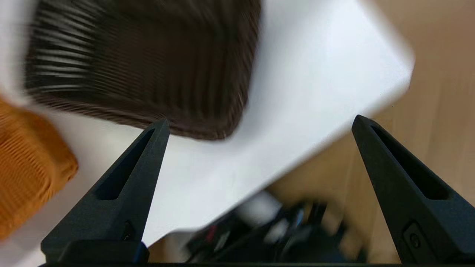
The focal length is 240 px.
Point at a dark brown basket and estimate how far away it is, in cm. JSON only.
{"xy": [137, 61], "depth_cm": 39.2}
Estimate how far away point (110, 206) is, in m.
0.075
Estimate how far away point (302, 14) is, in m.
0.360
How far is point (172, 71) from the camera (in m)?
0.383
